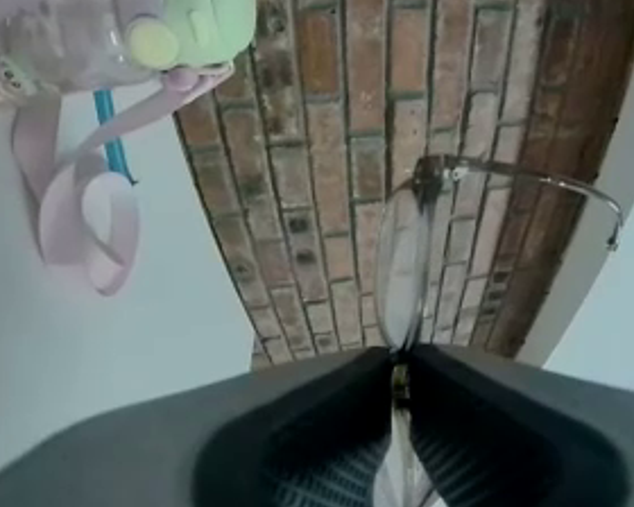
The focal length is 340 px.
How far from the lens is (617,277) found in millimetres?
519

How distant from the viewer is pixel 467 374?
8.0cm

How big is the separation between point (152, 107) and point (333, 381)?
20.4cm

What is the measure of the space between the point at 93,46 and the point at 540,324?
3.403 feet

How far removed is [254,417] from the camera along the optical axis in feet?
0.224

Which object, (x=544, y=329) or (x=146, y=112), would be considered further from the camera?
(x=544, y=329)

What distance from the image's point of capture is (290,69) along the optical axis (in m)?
0.411

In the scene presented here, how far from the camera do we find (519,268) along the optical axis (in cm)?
72.0

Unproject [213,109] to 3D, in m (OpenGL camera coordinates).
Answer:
(-0.149, 0.193, -0.453)

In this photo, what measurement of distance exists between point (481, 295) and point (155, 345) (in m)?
0.696

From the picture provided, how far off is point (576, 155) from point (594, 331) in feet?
1.542

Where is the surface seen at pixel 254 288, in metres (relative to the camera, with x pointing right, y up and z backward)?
(-0.125, -0.071, -0.712)

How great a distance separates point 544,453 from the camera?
0.052 m

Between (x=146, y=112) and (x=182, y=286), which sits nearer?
(x=146, y=112)

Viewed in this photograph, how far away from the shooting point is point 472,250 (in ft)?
2.177

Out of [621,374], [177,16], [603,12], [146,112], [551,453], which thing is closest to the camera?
[551,453]

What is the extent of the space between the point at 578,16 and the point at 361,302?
681 millimetres

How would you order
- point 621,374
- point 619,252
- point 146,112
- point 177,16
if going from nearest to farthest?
point 177,16
point 146,112
point 619,252
point 621,374

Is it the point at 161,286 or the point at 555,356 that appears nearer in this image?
the point at 161,286

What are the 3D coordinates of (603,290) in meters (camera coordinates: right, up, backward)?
(0.570, -0.102, -0.550)

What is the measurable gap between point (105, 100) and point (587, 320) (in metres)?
0.927

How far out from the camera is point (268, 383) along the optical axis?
0.083m

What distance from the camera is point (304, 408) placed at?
0.073m
